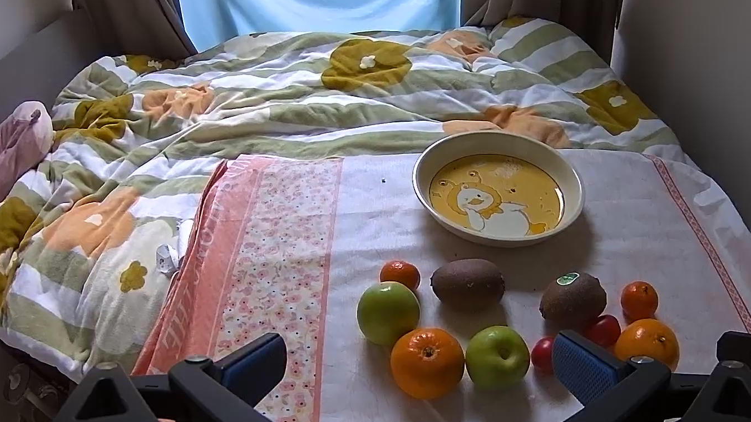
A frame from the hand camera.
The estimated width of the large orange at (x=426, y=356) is 6 centimetres.
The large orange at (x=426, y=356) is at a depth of 31 centimetres.
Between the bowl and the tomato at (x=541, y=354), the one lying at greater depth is the bowl.
